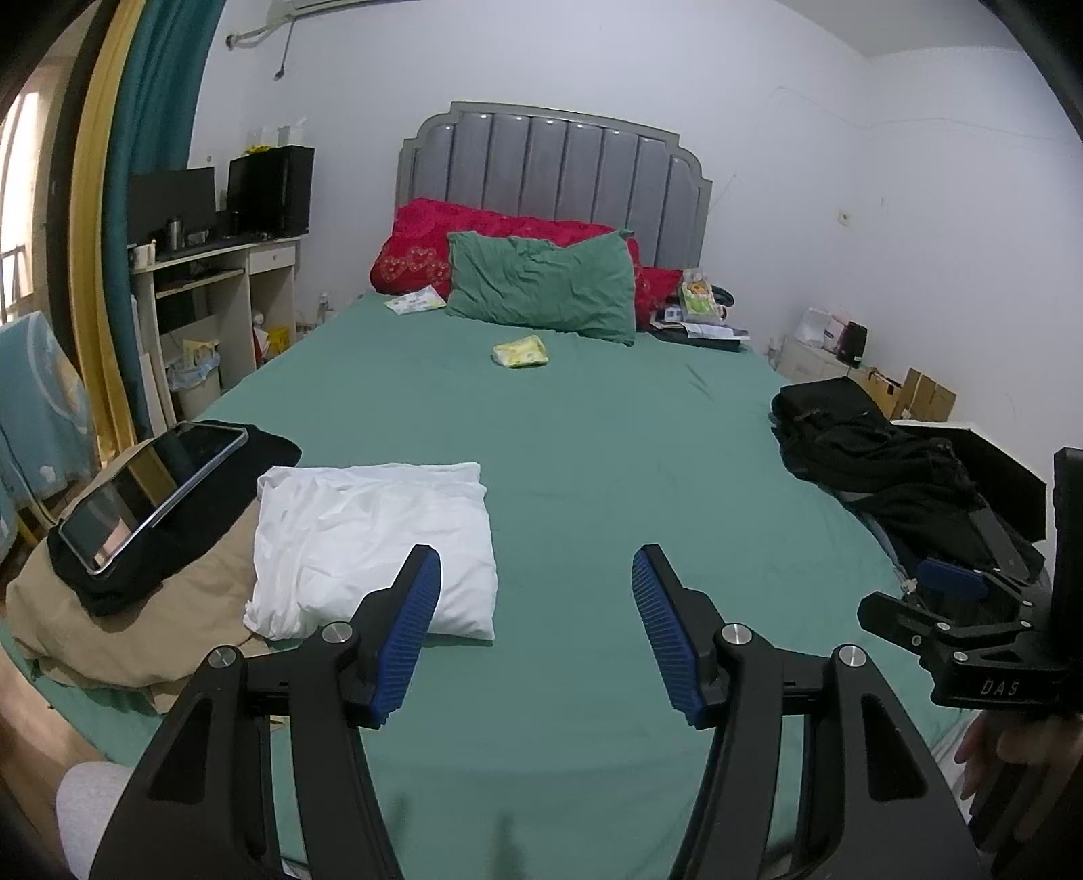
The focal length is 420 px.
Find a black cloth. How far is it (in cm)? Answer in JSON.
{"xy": [204, 501], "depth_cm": 29.7}
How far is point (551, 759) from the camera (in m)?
0.235
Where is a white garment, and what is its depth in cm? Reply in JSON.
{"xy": [369, 542], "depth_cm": 33.9}
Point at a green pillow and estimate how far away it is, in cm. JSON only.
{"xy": [542, 288], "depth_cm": 121.3}
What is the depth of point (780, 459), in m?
0.688
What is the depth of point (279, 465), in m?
0.400
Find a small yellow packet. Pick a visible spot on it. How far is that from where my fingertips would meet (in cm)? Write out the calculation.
Where the fingertips would meet: at (536, 551), depth ≈ 13.1 cm
Small yellow packet: at (522, 353), depth ≈ 92.9 cm
Forward = object depth − fingertip depth = 92.9 − 13.1 = 79.8 cm
Right of the fingertips ≈ -3.3 cm
Down from the fingertips ≈ -23.8 cm
Total distance = √(forward² + right² + down²) = √(79.8² + (-3.3)² + (-23.8)²) = 83.3 cm
